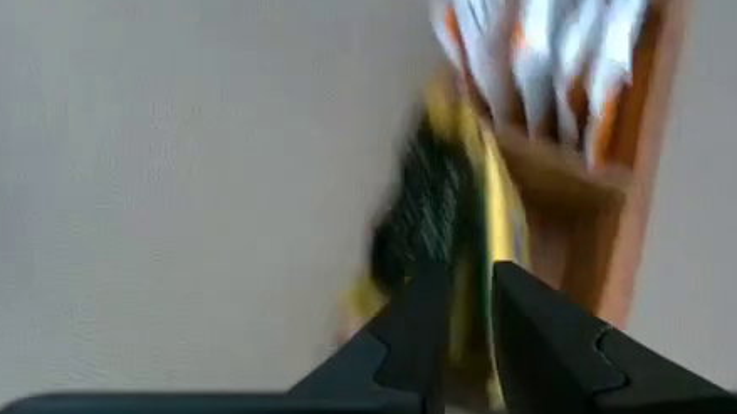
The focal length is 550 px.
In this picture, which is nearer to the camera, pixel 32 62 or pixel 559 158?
pixel 559 158

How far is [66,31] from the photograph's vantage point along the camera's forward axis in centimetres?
21.8

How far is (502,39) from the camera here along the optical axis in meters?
0.155

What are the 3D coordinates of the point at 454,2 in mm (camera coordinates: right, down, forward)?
(24, -58, 150)

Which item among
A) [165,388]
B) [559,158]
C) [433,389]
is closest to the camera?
[433,389]

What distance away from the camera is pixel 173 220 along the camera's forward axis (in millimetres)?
200

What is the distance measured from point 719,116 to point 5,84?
11.36 inches

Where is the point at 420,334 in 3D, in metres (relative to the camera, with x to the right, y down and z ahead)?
(0.007, 0.017, 0.073)

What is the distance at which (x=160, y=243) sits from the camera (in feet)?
0.648

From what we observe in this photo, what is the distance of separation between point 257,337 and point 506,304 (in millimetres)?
120

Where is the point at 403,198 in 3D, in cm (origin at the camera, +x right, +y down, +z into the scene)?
(0.9, -0.2, 13.5)

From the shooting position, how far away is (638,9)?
143 millimetres

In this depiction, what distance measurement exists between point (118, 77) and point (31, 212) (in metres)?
0.057

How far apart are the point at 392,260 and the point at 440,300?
0.156 feet

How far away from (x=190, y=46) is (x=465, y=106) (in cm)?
13.0

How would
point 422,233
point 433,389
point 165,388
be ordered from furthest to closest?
1. point 165,388
2. point 422,233
3. point 433,389

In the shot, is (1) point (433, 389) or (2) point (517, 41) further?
(2) point (517, 41)

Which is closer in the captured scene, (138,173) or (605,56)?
(605,56)

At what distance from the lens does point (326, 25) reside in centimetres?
22.5

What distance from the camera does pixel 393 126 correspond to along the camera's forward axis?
21.4 cm

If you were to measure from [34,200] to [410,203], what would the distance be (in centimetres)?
14.1

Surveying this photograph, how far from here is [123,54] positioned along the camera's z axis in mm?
217

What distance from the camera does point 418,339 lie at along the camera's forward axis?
7.1 centimetres
